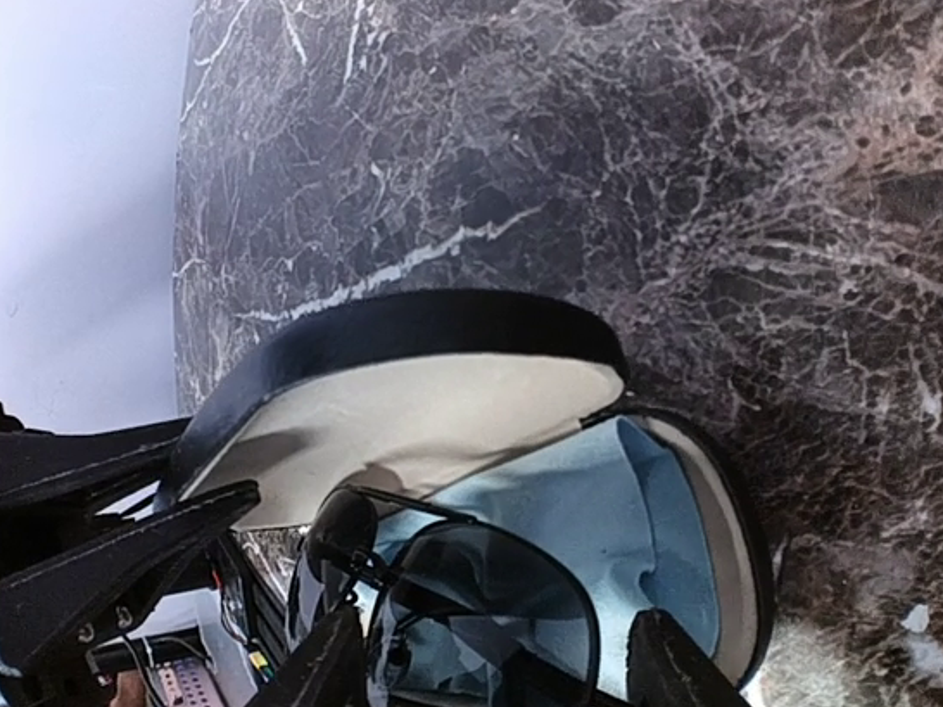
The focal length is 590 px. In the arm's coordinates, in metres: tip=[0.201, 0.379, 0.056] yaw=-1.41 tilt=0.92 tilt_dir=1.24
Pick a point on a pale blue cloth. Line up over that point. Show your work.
Pale blue cloth: at (603, 498)
Where the gripper would land: (511, 633)
Error right in the image ≈ -0.001 m
Error up in the image ≈ 0.019 m
Image right, in the arm's axes = (cos(yaw), sin(yaw)) = (cos(-1.41), sin(-1.41)) = (0.160, -0.987)
Image up, in the arm's axes = (-sin(yaw), cos(yaw)) = (0.987, 0.160)
Move = error right × image right + error up × image up = -0.001 × (0.160, -0.987) + 0.019 × (0.987, 0.160) = (0.019, 0.004) m
New position = tip + move = (0.201, 0.379) + (0.019, 0.004) = (0.220, 0.383) m
Length of the move = √(0.019² + 0.004²) = 0.019 m
Lined up already (within 0.02 m)? 0.019 < 0.02, so yes
